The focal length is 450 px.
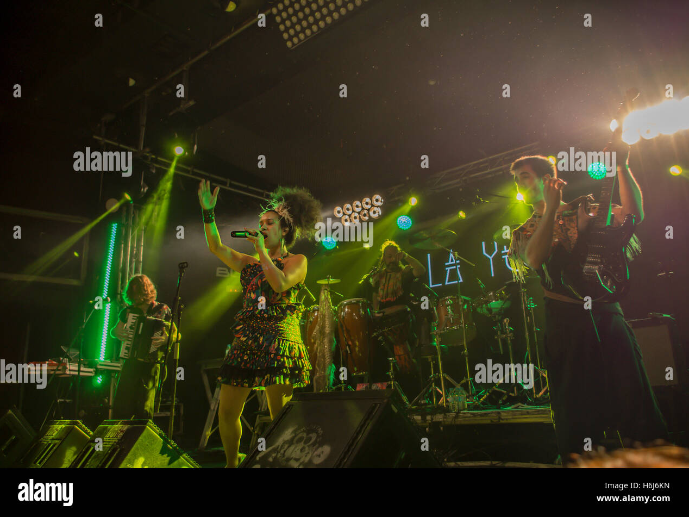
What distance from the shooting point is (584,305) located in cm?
215

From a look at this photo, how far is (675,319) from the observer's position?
198 inches

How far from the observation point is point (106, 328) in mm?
6882

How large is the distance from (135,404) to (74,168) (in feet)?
14.0

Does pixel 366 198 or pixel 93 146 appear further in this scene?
pixel 366 198

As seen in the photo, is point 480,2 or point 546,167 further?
point 480,2

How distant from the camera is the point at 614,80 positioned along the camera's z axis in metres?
5.93

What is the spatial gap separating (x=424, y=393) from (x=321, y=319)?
1.82 meters

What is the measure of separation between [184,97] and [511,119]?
488cm

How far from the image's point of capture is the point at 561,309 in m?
2.21

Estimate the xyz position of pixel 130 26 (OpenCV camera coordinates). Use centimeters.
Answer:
(-231, -250, 488)

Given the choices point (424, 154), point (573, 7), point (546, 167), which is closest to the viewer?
point (546, 167)

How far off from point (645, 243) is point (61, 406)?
332 inches

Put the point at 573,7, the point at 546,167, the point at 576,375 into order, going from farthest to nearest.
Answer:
1. the point at 573,7
2. the point at 546,167
3. the point at 576,375

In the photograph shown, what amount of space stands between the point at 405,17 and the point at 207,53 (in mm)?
2299

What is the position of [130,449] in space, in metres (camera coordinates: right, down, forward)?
(-1.15, 1.03, 2.42)

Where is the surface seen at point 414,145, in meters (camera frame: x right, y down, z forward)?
(1.25, -2.03, 8.11)

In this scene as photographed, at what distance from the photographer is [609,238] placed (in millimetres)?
2273

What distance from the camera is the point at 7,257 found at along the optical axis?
6.74 meters

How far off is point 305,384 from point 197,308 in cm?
650

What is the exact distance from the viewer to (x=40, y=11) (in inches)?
189

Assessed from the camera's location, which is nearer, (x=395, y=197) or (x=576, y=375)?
(x=576, y=375)

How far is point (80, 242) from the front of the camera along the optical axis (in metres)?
7.39
